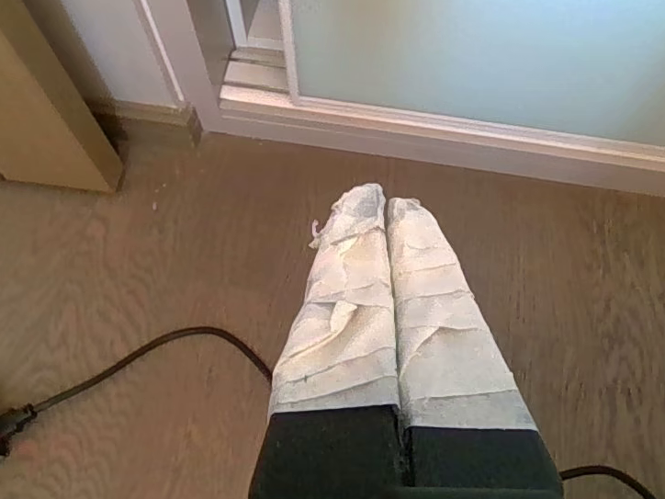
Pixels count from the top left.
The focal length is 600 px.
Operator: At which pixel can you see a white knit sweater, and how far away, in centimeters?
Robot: I can't see the white knit sweater here.
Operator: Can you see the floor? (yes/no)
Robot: yes
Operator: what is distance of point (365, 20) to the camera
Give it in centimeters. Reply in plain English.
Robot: 63.3 cm, roughly.
